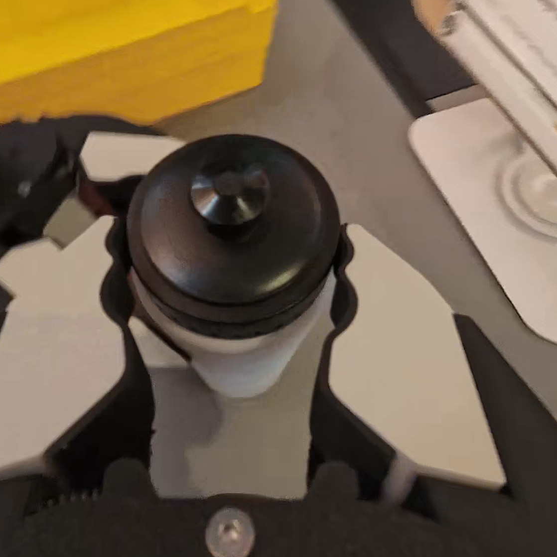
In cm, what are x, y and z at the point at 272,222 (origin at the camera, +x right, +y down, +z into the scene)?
(-0.3, -1.6, 11.3)

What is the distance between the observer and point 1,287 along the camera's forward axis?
0.15m

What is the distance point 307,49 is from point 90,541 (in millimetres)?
467

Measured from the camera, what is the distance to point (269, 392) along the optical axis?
300 mm

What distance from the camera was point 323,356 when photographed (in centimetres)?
8.1

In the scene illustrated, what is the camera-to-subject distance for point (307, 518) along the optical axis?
5.3 centimetres

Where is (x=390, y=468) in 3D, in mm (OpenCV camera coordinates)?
(17, 30, 68)

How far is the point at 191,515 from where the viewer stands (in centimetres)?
5.1

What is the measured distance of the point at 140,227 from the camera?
0.11 metres

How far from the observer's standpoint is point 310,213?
11.6 centimetres

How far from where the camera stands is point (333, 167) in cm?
37.1

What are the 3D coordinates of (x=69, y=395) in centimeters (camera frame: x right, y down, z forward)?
(-3.7, 2.0, 6.7)

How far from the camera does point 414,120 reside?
0.40 metres

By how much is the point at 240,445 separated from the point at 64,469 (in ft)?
0.80
